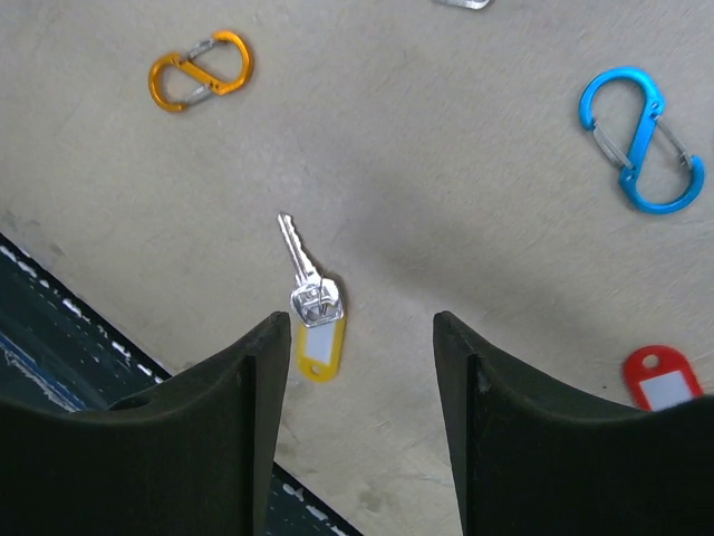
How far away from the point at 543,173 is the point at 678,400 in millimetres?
101

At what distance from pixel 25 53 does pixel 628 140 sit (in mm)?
270

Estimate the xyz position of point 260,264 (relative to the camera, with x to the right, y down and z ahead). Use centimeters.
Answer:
(-4.9, -0.5, 20.7)

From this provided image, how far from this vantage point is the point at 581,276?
16.5cm

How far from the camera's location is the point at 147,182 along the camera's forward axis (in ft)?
0.698

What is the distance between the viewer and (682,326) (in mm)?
159

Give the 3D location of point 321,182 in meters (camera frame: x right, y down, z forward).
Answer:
(-0.018, -0.038, 0.185)

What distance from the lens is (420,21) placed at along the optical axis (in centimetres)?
15.6

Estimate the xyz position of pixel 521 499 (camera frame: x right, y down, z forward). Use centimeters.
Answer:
(2.5, 3.6, 7.0)

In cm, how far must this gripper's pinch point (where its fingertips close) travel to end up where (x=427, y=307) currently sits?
4.8

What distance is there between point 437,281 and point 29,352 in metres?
0.260

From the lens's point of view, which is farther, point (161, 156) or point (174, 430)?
point (161, 156)

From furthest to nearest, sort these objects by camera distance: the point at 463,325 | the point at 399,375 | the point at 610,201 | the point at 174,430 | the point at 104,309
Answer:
the point at 104,309
the point at 399,375
the point at 610,201
the point at 463,325
the point at 174,430

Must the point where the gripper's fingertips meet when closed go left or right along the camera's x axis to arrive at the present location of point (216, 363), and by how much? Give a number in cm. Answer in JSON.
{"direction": "left", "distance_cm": 3.2}

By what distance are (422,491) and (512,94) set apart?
186 mm

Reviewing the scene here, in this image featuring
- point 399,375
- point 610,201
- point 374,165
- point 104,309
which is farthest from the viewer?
point 104,309

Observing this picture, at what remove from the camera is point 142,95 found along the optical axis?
199 mm

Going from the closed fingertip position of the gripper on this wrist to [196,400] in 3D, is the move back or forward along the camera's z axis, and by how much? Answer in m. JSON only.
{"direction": "back", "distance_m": 0.074}

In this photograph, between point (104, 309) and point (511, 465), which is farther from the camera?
point (104, 309)

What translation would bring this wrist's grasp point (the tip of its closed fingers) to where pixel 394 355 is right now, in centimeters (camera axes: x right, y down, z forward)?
(1.5, 2.1, 5.0)

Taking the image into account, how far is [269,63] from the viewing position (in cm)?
17.7

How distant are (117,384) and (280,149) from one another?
0.580ft

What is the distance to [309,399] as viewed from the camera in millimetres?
223

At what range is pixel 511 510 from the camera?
0.075 metres

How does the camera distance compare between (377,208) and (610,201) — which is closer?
(610,201)

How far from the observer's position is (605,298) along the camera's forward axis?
0.541ft

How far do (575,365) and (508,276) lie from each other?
46 millimetres
